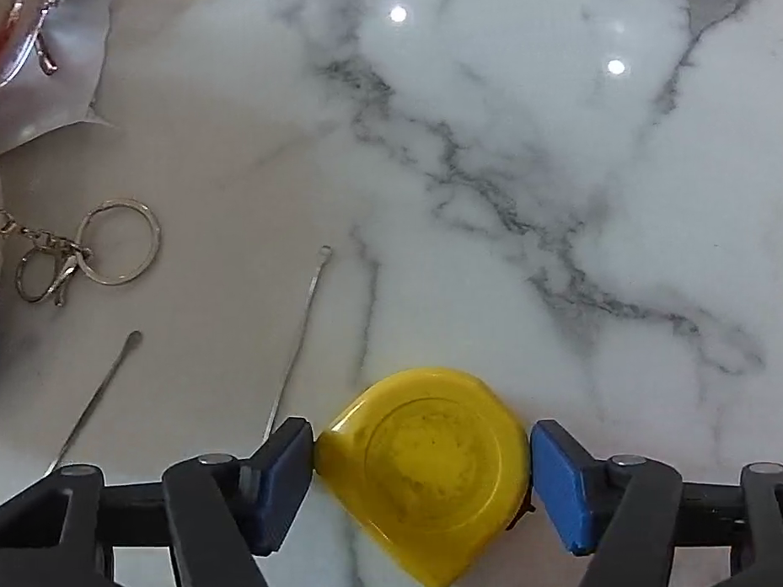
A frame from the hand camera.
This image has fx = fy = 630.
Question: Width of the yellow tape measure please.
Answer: roughly 1.9 inches

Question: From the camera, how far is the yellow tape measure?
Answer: roughly 5.7 inches

